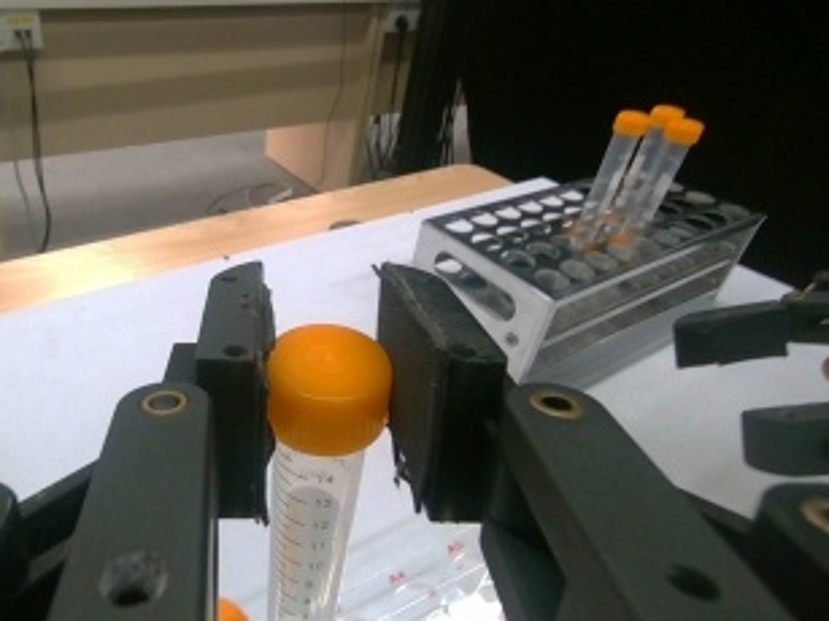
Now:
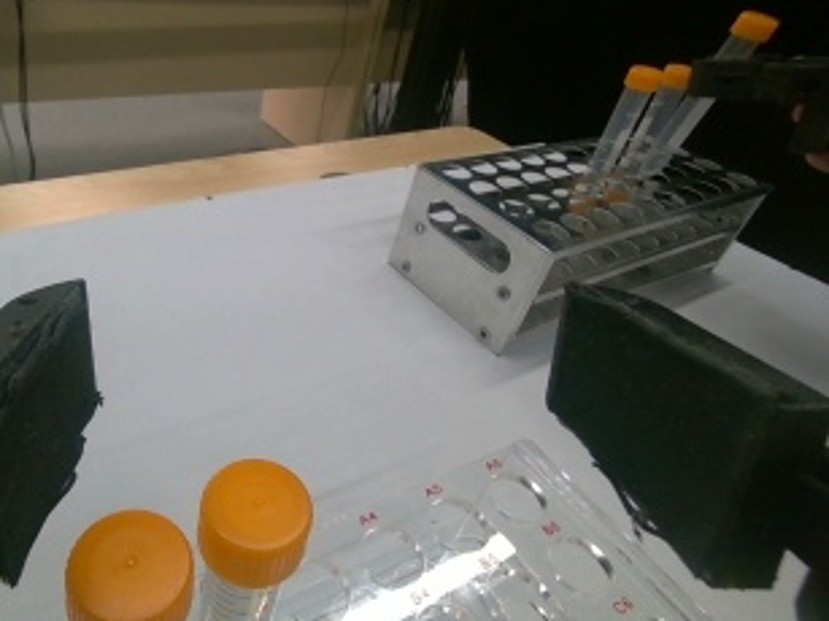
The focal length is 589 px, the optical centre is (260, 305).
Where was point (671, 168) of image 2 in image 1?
[665, 205]
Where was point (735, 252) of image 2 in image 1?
[738, 277]
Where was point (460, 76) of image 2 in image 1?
[458, 103]
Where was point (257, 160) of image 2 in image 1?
[268, 213]
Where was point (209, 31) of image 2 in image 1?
[211, 78]
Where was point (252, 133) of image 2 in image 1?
[257, 170]
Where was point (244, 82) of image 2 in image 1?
[248, 123]
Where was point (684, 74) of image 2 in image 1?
[673, 114]
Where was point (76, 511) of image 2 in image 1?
hidden
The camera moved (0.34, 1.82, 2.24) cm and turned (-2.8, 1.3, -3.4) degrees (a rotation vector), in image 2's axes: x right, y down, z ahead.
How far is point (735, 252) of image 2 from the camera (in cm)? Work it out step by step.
In image 1: (738, 277)
Lens distortion: small
Without the rotation = (738, 277) rotated by (2.8, -1.3, 3.4) degrees = (719, 276)
Parallax in y = 276 - 252 = 24 px
Pixels from centre = 276 - 305 = -29 px
Depth = (focal length * move down - pixels from centre * move ahead) / parallax = (589 * 1.82 - (-29) * 2.24) / 24 = (1071.98 - (-64.96)) / 24 = 1136.94 / 24 = 47.4 cm
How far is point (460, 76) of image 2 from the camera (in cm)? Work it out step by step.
In image 1: (458, 103)
Lens distortion: small
Without the rotation = (458, 103) rotated by (2.8, -1.3, 3.4) degrees = (459, 84)
Parallax in y = 84 - 76 = 8 px, too small to triangulate
Depth ~ 155.4 cm
